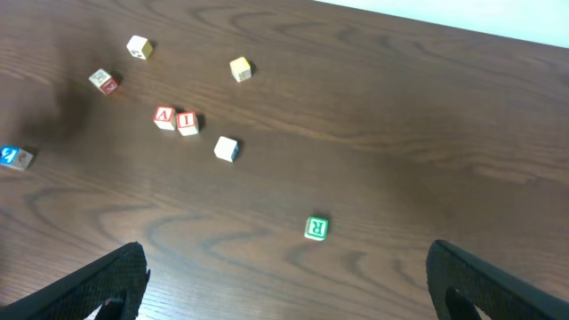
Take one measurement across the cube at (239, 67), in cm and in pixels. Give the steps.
True size ~ 4.1 cm
Opposite edges: (236, 59), (245, 79)
Apparent size = sqrt((245 - 236)**2 + (79 - 59)**2) = 22 px
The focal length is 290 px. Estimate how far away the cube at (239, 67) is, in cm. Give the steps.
Depth = focal length * true size / apparent size = 290 * 4.1 / 22 = 54.0 cm
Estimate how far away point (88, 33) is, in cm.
60.3
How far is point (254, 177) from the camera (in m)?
0.51
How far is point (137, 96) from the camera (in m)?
0.56
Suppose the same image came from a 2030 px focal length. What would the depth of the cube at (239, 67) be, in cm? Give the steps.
Depth = focal length * true size / apparent size = 2030 * 4.1 / 22 = 378.3 cm
